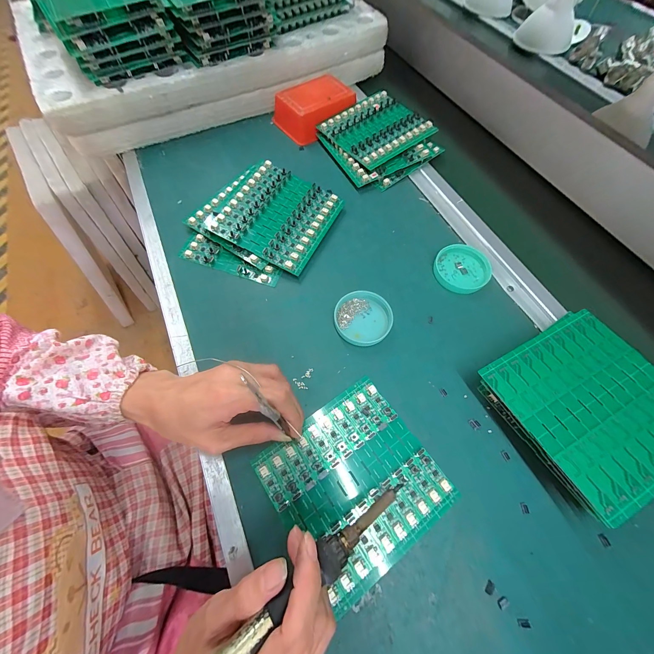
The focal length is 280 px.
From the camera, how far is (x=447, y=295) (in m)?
0.340

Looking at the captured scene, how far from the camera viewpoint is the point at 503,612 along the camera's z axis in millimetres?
216

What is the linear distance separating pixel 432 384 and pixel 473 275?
15.5 cm

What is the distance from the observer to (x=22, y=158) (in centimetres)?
72.2

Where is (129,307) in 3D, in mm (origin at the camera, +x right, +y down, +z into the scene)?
(-790, -79, 1106)

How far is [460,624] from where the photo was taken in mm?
213

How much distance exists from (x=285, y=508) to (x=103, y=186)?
0.909m

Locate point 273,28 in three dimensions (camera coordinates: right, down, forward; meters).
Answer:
(-0.085, -0.470, 0.436)

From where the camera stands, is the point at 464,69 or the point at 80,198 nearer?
the point at 464,69

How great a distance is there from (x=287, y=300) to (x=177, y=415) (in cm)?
17.0

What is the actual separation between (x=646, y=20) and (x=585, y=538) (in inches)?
41.30

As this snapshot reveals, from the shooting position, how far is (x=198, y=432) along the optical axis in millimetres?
219

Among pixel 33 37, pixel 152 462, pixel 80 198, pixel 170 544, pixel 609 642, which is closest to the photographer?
pixel 609 642

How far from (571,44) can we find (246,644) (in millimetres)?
1059

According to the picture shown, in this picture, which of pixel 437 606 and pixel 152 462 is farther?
pixel 152 462

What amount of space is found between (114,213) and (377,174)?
78.2 centimetres

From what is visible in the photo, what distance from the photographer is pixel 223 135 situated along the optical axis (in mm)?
479

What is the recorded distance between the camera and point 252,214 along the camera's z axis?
0.355m

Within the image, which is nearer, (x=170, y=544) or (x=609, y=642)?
(x=609, y=642)

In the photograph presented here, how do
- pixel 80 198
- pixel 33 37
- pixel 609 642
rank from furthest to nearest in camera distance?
1. pixel 80 198
2. pixel 33 37
3. pixel 609 642

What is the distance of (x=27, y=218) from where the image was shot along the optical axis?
4.552 feet

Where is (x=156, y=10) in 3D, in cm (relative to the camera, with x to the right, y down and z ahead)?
(-22.9, -42.6, 37.2)

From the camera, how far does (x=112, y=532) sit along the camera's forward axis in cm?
26.1
